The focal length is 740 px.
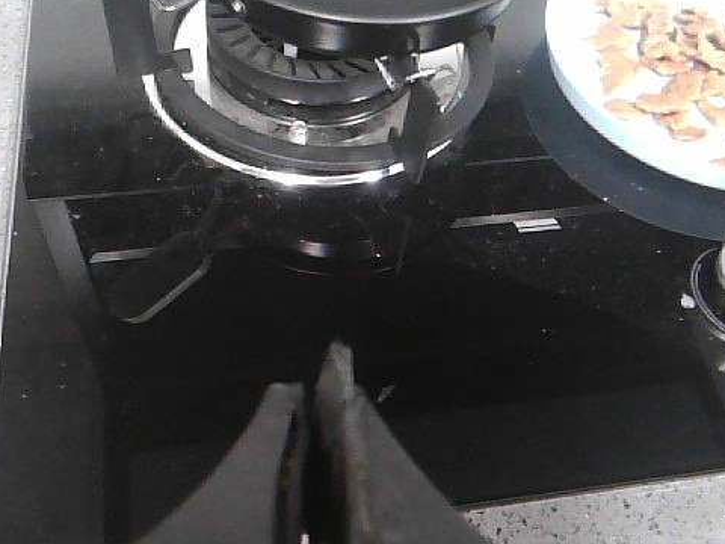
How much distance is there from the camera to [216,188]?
1.115ft

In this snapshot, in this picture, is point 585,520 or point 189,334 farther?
point 189,334

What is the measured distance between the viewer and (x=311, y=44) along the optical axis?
294mm

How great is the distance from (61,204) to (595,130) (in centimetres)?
26.5

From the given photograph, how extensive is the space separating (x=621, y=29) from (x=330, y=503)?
0.39 metres

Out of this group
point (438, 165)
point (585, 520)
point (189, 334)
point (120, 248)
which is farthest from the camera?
point (438, 165)

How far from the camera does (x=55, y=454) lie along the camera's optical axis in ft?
0.86

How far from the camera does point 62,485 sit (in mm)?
256

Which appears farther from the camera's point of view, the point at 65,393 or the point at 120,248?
the point at 120,248

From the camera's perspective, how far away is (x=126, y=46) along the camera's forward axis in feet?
1.10

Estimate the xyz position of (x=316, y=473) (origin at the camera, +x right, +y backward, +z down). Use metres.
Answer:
(-0.007, -0.112, 0.030)

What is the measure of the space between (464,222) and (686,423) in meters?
0.12

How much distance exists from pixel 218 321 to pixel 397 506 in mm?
228

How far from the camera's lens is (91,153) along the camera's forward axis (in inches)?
13.62

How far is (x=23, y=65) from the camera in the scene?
378 mm

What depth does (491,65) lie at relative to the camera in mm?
394

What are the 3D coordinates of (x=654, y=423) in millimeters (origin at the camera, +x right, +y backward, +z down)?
(112, -294, 58)

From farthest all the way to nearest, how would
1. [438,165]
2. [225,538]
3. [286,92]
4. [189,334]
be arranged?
[438,165] > [286,92] > [189,334] > [225,538]

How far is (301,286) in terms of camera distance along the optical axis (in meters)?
0.31

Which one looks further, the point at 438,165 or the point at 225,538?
the point at 438,165

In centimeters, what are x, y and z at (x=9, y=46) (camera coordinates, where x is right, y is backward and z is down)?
(-18.7, -38.6, -12.0)

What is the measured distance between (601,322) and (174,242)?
18.6 centimetres

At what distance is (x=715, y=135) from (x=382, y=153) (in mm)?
169
